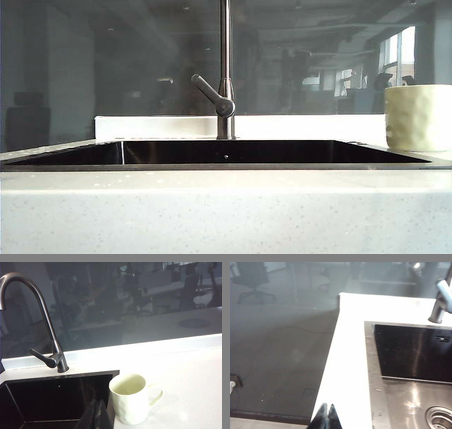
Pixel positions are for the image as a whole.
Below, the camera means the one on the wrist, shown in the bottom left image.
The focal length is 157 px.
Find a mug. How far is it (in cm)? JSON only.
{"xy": [132, 403], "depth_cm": 34.1}
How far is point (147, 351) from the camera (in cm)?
67.9
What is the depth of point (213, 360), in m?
0.567
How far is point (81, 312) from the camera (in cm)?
66.5
